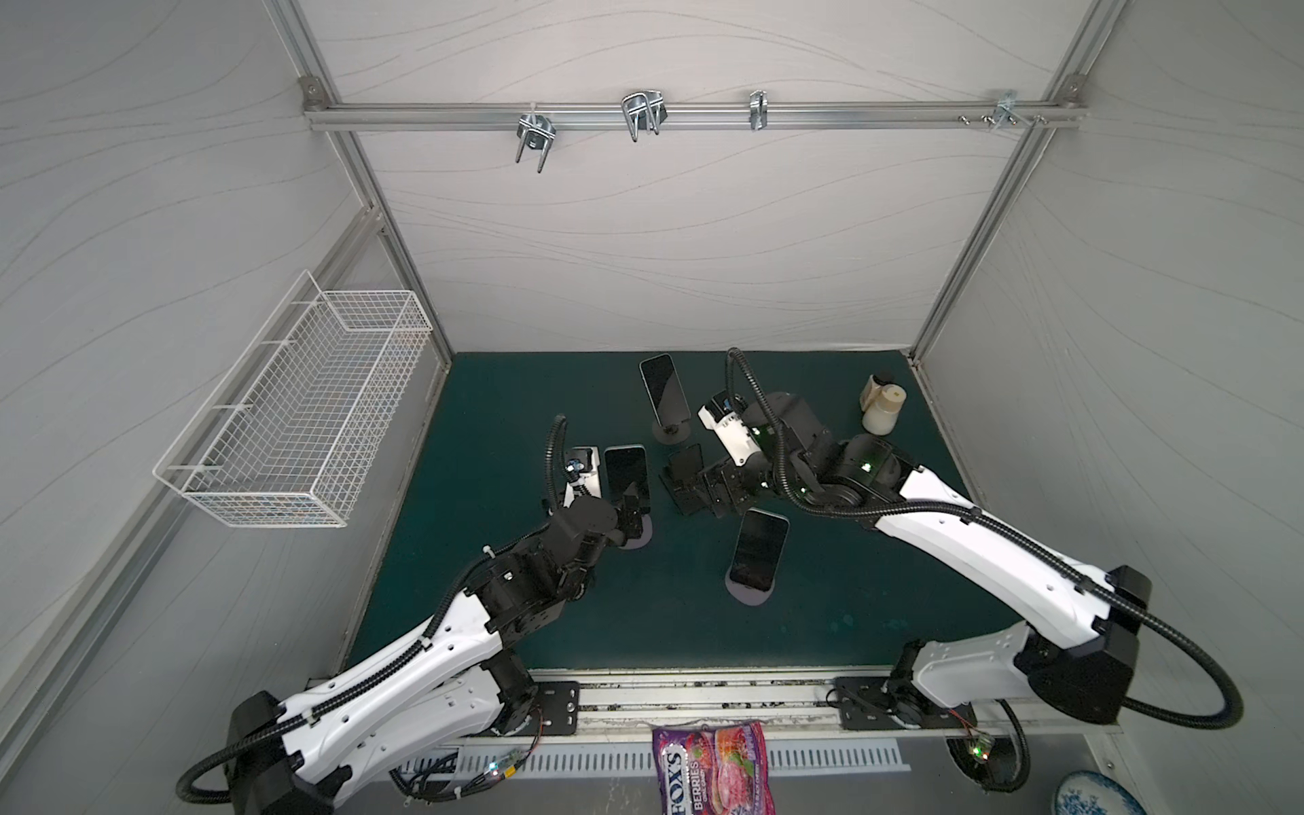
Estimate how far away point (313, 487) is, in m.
0.545
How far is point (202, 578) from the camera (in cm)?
59.1
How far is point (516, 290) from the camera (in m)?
1.121
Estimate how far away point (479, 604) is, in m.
0.510
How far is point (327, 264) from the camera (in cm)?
81.7
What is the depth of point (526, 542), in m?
0.575
